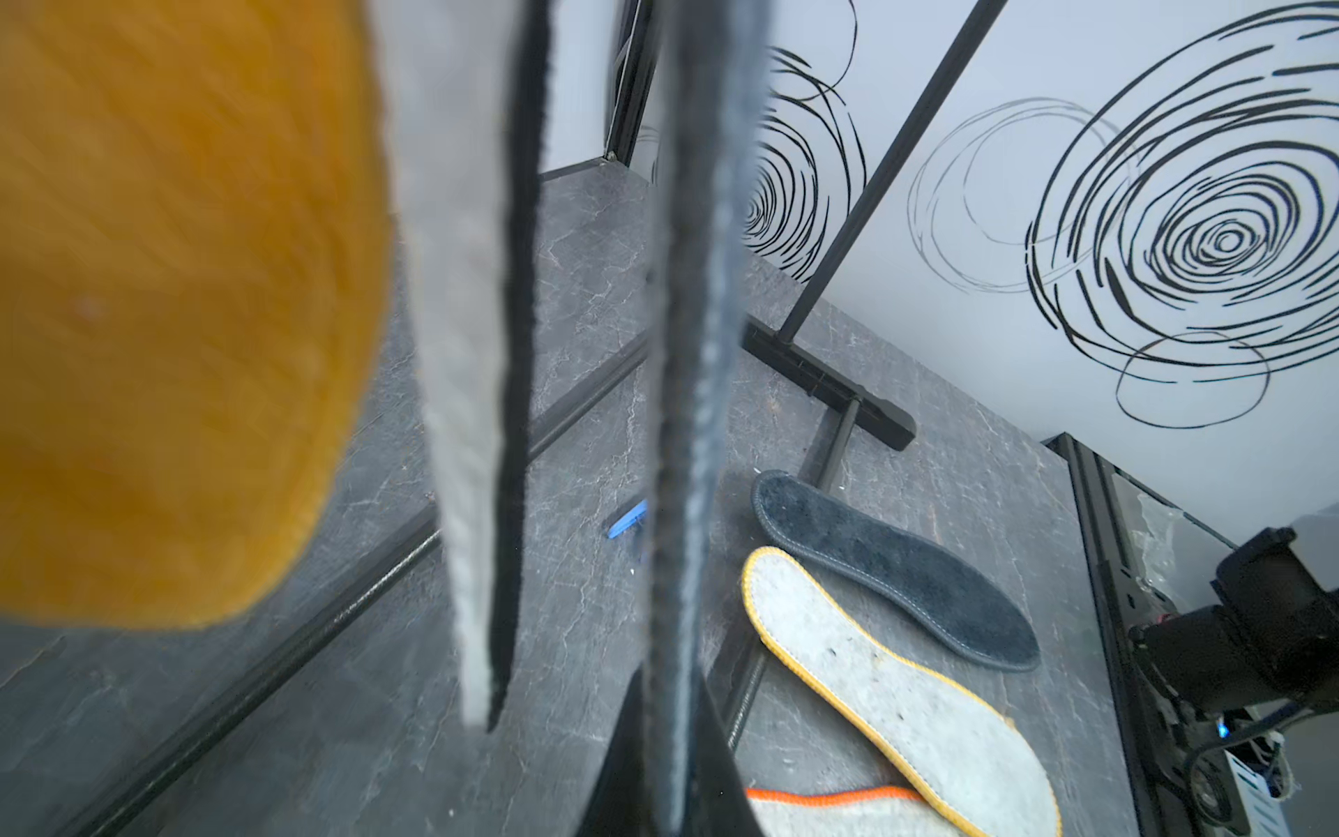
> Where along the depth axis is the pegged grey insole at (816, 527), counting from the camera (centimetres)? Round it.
Approximately 34 centimetres.
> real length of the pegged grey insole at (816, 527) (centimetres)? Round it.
That's around 26 centimetres.
